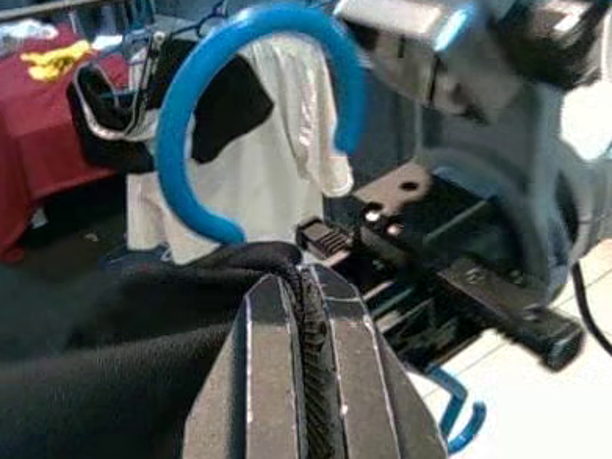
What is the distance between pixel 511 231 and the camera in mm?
221

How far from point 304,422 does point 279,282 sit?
0.030 metres

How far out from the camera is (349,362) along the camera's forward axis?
0.271 ft

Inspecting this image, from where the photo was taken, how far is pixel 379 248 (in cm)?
20.4

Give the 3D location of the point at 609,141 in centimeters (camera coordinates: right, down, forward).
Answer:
(12.4, -3.6, 27.0)

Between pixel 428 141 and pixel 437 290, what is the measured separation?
0.066 metres

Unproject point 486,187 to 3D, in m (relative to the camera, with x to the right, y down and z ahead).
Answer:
(0.061, -0.015, 0.221)

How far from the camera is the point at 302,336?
0.093 m

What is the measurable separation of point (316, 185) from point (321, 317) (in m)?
0.993

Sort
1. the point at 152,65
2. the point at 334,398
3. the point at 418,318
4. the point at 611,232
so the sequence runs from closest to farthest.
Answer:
the point at 334,398
the point at 418,318
the point at 611,232
the point at 152,65

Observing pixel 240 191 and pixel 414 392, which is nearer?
pixel 414 392

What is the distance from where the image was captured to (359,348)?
8.5 cm

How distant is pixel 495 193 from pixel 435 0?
8.2 cm

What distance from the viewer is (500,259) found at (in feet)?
0.716

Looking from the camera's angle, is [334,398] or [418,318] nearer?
[334,398]

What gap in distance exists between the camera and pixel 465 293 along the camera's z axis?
7.10 inches

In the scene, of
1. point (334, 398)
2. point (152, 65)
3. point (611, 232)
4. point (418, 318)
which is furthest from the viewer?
point (152, 65)

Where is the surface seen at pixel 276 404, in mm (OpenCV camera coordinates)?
(-4, 20, 75)

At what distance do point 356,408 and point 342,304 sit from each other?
0.074ft

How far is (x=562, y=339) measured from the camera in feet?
0.536

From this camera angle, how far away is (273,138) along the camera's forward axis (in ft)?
3.423

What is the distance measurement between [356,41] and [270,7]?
0.041 metres
